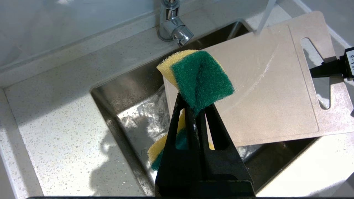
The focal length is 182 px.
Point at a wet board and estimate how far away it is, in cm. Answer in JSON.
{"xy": [271, 88], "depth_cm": 37.5}
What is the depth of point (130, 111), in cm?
63.5
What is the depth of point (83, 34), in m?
0.44
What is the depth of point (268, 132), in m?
0.36
